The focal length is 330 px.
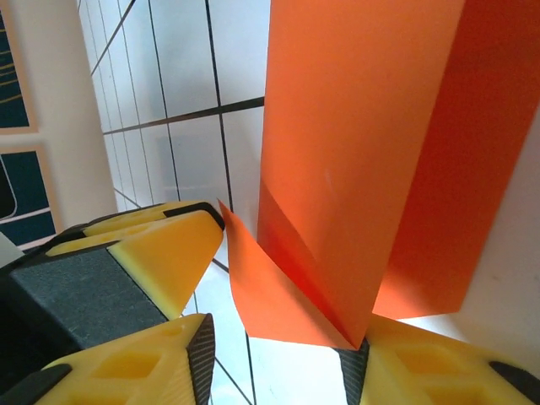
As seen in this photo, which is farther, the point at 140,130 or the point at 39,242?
the point at 39,242

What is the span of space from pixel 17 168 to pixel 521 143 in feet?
2.330

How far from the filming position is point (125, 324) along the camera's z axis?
4.57 inches

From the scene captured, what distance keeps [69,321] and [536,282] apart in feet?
0.446

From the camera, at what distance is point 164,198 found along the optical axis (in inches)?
12.55

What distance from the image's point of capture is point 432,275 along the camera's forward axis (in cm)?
9.1

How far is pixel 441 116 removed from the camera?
80mm

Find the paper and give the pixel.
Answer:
[354,152]

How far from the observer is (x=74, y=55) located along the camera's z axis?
58.5cm

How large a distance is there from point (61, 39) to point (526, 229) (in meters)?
0.718

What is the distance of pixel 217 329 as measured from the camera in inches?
10.49

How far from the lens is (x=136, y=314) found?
115mm

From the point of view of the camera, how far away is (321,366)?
0.148 metres

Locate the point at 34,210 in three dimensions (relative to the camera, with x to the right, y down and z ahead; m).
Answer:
(-0.426, 0.008, 0.597)

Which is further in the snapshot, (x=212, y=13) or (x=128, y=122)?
(x=128, y=122)

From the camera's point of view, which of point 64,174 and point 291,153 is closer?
point 291,153

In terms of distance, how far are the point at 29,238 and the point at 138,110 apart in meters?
0.432

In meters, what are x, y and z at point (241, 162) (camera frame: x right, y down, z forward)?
(-0.014, -0.022, 0.172)
